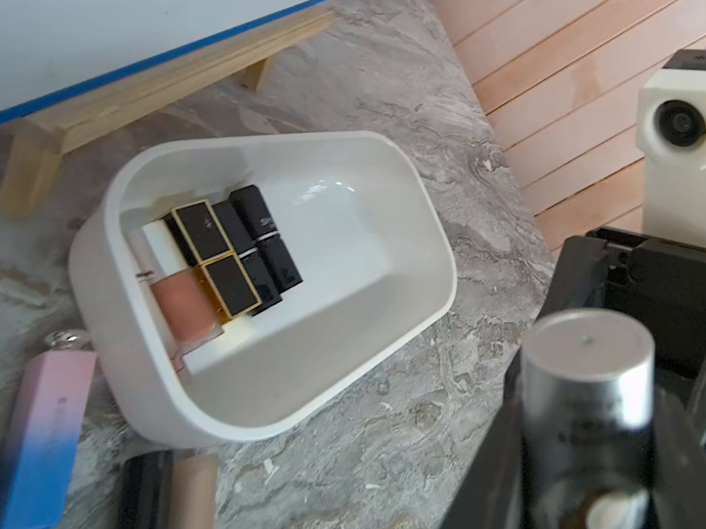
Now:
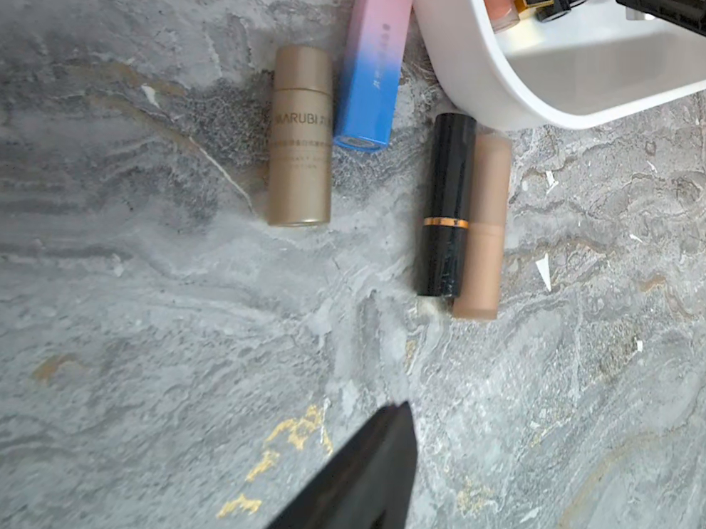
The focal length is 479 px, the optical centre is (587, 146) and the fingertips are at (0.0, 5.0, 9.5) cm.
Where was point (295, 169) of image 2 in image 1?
out of view
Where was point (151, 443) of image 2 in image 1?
out of view
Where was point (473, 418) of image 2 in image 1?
out of view
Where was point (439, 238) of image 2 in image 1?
out of view
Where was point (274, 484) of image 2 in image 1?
out of view
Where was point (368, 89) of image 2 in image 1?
[35, 472]
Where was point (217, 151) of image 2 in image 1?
out of view
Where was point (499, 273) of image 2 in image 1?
out of view
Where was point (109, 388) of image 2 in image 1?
out of view
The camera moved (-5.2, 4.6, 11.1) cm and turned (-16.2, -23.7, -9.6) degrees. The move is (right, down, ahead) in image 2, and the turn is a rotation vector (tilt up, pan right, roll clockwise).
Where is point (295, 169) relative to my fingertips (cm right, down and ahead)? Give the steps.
Match in image 1: out of view, so can't triangulate
Depth ≈ 17.2 cm
Right of the camera = (x - centre x) · depth / focal length = (295 - 587) · 17.2 / 479 = -10.5 cm
Down from the camera = (y - centre y) · depth / focal length = (169 - 146) · 17.2 / 479 = 0.8 cm
From the fingertips = (right, down, depth) - fingertips = (-10.5, 0.8, 17.2) - (0.0, 5.0, 9.5) = (-10.5, -4.2, 7.7) cm
If I closed now, would that point be between the fingertips? no
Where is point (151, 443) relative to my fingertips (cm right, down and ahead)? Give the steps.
Match in image 1: out of view, so can't triangulate
Depth ≈ 14.7 cm
Right of the camera ≈ -13.4 cm
Down from the camera ≈ 8.5 cm
From the fingertips = (right, down, depth) - fingertips = (-13.4, 8.5, 14.7) - (0.0, 5.0, 9.5) = (-13.4, 3.5, 5.2) cm
If I closed now, would that point be between the fingertips? no
